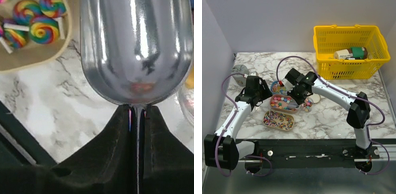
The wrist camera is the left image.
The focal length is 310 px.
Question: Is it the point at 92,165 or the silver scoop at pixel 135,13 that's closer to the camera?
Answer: the point at 92,165

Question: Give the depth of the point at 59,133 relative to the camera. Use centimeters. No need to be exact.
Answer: Around 34 centimeters.

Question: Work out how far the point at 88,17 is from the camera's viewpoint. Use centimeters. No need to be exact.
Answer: 13 centimeters from the camera.

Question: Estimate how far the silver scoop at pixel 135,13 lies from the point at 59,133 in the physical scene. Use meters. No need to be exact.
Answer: Around 0.23 meters.

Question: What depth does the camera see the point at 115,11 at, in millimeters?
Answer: 124 millimeters.

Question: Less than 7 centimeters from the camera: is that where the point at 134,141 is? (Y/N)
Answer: N

